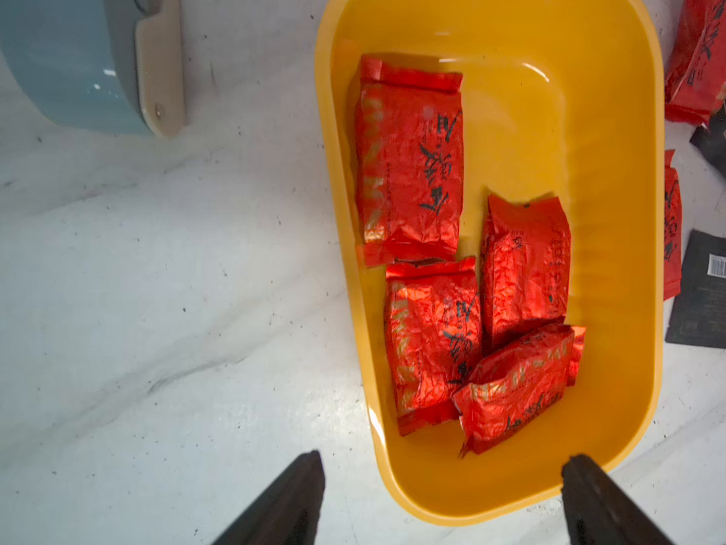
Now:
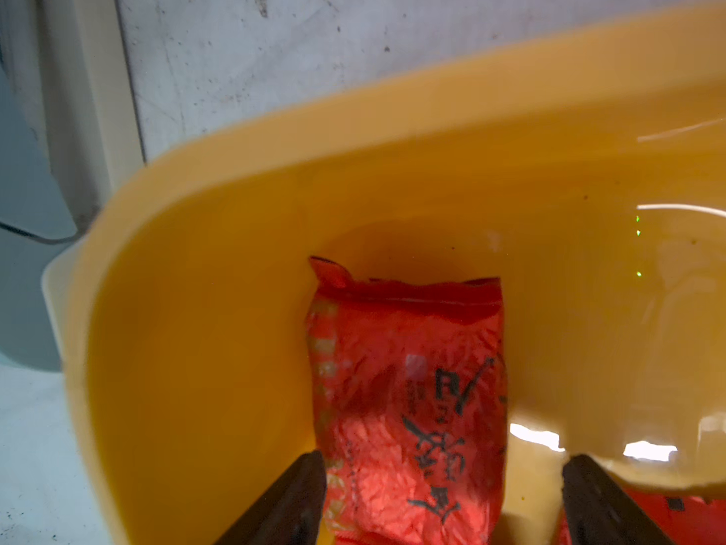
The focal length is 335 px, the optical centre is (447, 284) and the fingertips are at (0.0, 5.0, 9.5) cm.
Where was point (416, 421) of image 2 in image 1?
[426, 148]
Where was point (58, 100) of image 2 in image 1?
out of view
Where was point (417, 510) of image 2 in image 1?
[424, 207]
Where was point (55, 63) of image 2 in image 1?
out of view
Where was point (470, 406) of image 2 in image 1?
[452, 136]
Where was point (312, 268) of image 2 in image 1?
[362, 65]
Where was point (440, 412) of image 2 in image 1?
[438, 141]
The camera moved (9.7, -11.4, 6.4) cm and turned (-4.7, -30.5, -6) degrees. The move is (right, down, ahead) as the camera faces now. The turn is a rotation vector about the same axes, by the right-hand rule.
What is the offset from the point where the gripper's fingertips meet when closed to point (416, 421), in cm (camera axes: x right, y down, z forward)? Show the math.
Match in image 1: (426, 148)
Lens distortion: small, but non-square pixels can throw off triangulation
Depth ≈ 9.0 cm
Right of the camera ≈ -0.8 cm
Down from the camera ≈ 3.5 cm
Offset = (right, down, depth) - fingertips = (-0.8, 3.5, 9.0) - (0.0, 5.0, 9.5) = (-0.8, -1.5, -0.5) cm
Between the fingers? maybe
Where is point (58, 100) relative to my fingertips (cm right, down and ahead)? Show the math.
Match in image 1: out of view, so can't triangulate
Depth ≈ 10.7 cm
Right of the camera ≈ -12.5 cm
Down from the camera ≈ -5.5 cm
Offset = (right, down, depth) - fingertips = (-12.5, -5.5, 10.7) - (0.0, 5.0, 9.5) = (-12.5, -10.5, 1.2) cm
Between the fingers? no
